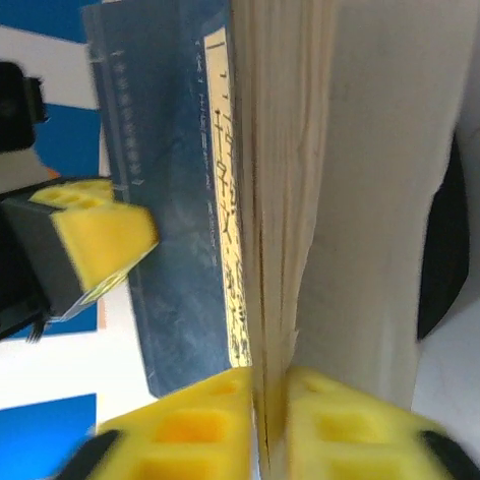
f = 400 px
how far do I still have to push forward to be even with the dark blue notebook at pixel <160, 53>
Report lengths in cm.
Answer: 7.3 centimeters
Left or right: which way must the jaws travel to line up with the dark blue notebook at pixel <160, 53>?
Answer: left
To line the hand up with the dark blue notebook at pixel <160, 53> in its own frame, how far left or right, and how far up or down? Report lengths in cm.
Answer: 3.6 centimeters left, then 7.0 centimeters up
